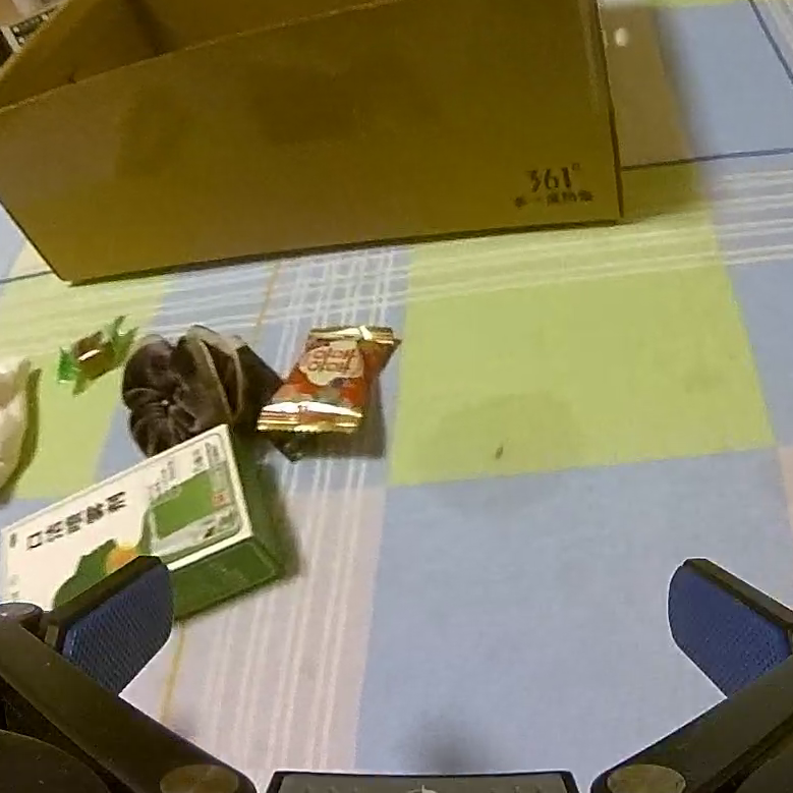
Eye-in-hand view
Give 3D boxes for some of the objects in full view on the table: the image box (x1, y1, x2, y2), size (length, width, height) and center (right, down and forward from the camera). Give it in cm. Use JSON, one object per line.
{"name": "red snack packet", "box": [257, 326, 399, 435], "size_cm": [6.3, 4.0, 2.2], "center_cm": [-2.6, -0.6, 32.0]}

